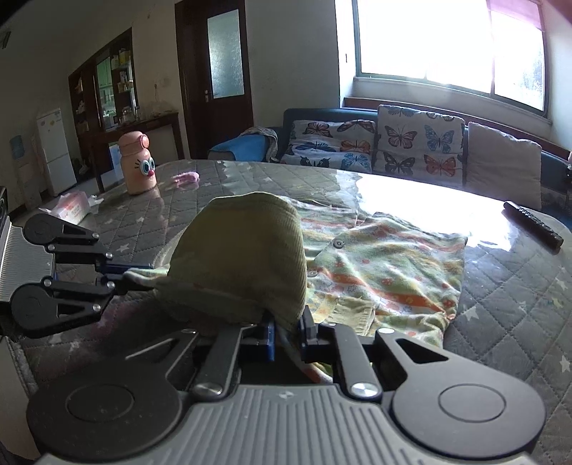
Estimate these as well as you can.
Need the closer of the butterfly-print sofa at <393, 143> and the pink cartoon bottle at <138, 163> to the camera. Answer: The pink cartoon bottle.
Does the pink hair clip at <186, 177> fall at a range of less than 0.35 m from the camera? Write 1 for yes and 0 for no. Answer: 0
So how far is the butterfly-print sofa at <393, 143> from the tissue pack at <73, 209>? A rough figure will do. Answer: 1.7 m.
Report the depth value at the tissue pack at <73, 209>. A rough figure will do. Answer: 0.5 m.
Where along the depth axis is pixel <295, 42>, counting from the camera? A rough figure will do. Answer: 1.6 m.
Estimate the camera's range to pixel <135, 96>. A rough figure will do. Answer: 2.5 m.
Which of the two, pixel <199, 53> or pixel <91, 114>, is further from the camera? Answer: Pixel <91, 114>.
How far away does pixel <389, 44> sit from the point where this was shot? A rough figure will do. Answer: 1.9 m.
